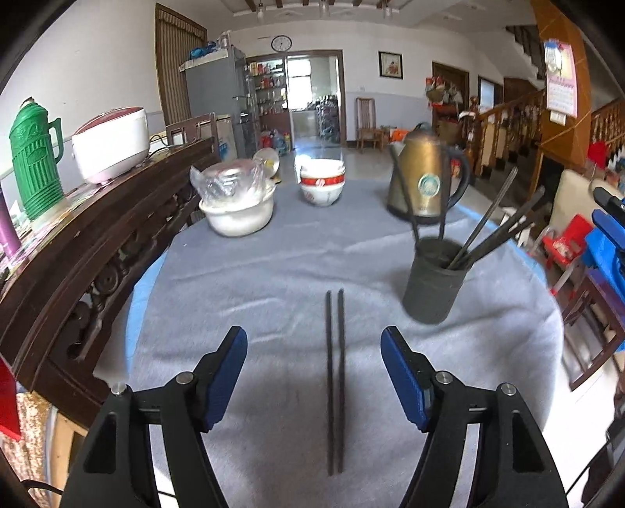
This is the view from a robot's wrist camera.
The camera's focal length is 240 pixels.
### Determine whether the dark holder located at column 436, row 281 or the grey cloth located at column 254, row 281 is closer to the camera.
dark holder

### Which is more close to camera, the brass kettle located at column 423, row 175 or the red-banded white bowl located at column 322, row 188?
brass kettle

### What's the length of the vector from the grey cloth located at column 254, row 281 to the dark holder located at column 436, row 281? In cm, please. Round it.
29

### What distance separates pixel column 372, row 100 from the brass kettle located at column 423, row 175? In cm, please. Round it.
434

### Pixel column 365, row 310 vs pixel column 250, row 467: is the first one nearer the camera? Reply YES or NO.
NO

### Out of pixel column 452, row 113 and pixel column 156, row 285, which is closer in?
pixel column 156, row 285

